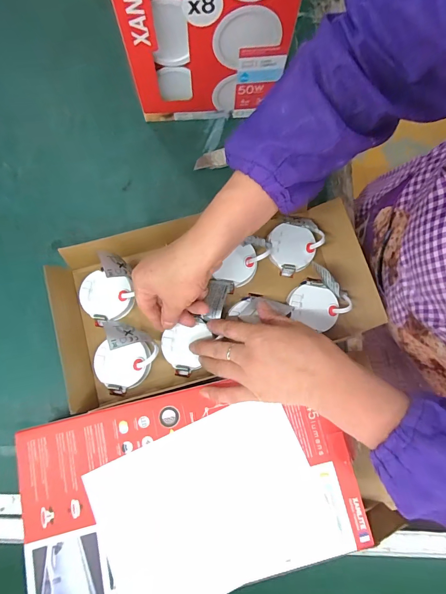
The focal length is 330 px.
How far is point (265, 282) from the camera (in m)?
0.37
